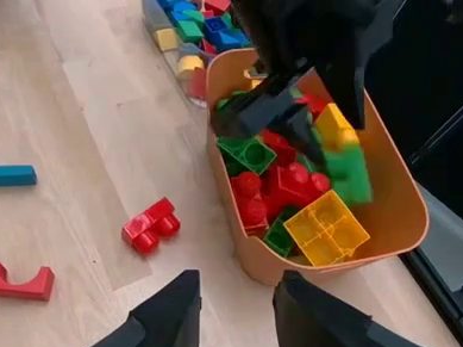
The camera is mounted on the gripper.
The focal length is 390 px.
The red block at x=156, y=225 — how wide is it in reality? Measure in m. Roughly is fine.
around 0.03 meters
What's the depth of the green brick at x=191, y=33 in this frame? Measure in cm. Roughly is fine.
around 57 centimeters
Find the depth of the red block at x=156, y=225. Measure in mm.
around 449 millimeters
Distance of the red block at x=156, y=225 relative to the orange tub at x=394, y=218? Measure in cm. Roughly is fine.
around 27 centimeters
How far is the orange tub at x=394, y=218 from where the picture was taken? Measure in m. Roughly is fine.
around 0.43 meters
